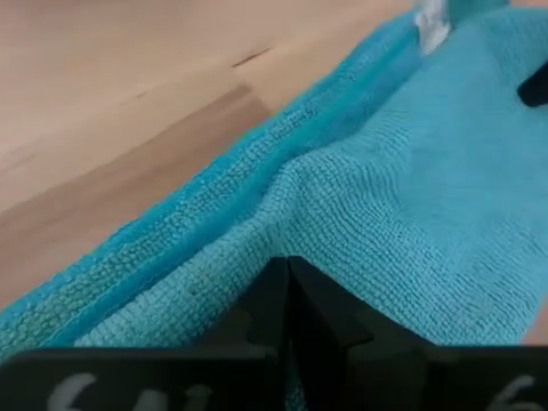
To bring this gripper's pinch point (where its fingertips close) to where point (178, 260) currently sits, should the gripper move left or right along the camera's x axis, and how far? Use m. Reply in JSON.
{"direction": "left", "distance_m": 0.029}

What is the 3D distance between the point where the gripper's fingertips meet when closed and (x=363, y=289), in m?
0.024

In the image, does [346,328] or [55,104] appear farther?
[55,104]

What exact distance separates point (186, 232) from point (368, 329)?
0.057 m

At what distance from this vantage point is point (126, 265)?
94 mm

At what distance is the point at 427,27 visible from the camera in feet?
0.515

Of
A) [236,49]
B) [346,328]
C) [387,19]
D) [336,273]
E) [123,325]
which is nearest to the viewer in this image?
[346,328]

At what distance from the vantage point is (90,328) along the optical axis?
0.288 ft

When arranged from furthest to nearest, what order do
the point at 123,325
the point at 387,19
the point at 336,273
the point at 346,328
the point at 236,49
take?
the point at 387,19 → the point at 236,49 → the point at 336,273 → the point at 123,325 → the point at 346,328

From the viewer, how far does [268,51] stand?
14.2 centimetres

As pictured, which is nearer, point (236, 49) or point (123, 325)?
point (123, 325)

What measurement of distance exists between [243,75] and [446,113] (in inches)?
3.06

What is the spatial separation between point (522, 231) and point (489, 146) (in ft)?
0.112

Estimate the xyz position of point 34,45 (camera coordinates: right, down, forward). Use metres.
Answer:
(-0.076, -0.051, 0.112)

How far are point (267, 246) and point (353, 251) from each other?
0.087 ft

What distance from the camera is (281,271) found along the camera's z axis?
94 millimetres

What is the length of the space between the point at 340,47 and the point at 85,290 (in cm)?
13.2

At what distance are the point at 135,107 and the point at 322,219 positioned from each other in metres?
0.069

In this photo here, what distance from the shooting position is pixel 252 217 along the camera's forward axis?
0.109 m

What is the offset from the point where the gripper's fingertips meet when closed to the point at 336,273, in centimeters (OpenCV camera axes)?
(1.5, 0.0, 0.0)

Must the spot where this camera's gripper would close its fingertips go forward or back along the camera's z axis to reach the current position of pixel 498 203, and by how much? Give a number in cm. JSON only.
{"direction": "forward", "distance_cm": 2.8}

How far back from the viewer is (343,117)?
0.440ft

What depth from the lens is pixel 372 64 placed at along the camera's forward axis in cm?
14.4

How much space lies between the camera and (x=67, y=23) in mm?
119

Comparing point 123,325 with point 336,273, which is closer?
point 123,325

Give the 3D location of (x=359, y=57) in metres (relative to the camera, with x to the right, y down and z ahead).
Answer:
(0.032, -0.057, 0.145)

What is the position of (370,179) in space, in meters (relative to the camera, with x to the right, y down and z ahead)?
(0.030, -0.008, 0.120)
